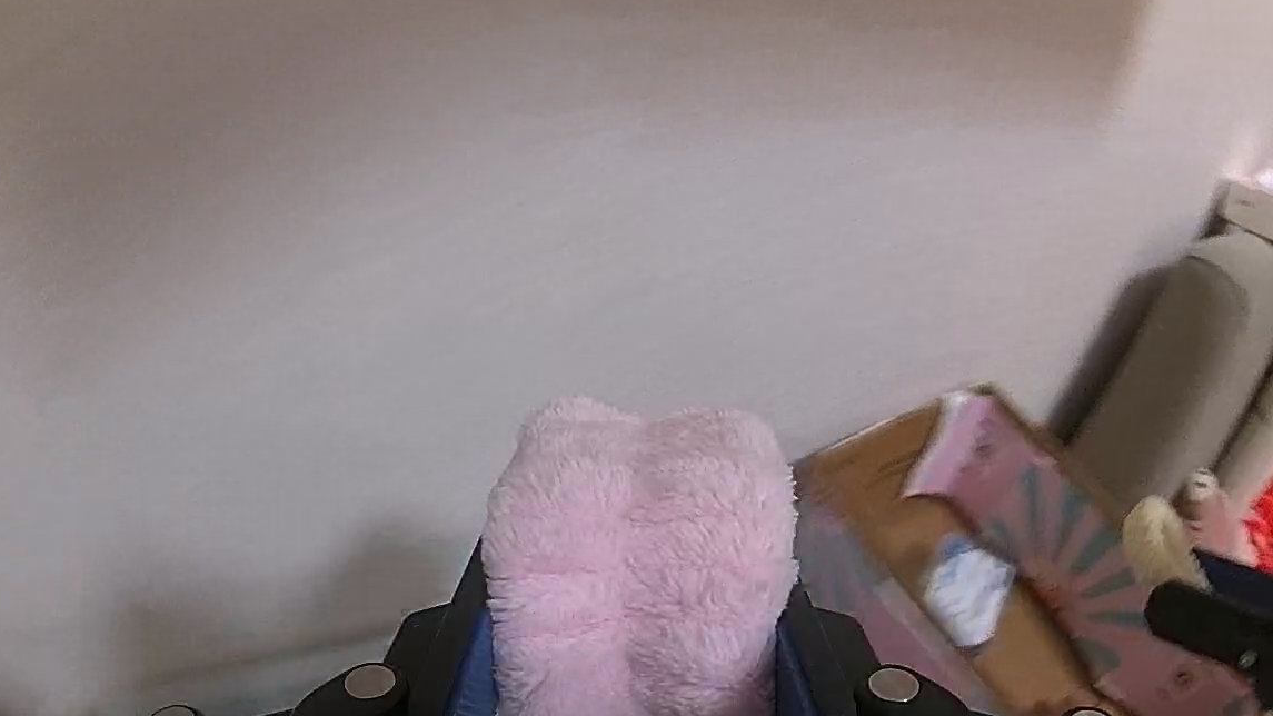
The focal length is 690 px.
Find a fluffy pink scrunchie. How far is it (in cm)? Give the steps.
Position in the image: (635, 543)
Edges: (484, 569), (791, 585)
Size in the image = √((791 - 484)² + (585 - 569)²) = 307 px
Real size ≈ 4.7 cm
Depth = focal length · real size / size in the image = 690 · 4.7 / 307 = 10.6 cm
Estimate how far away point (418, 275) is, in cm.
23.1
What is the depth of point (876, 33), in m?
0.254
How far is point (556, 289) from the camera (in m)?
0.266
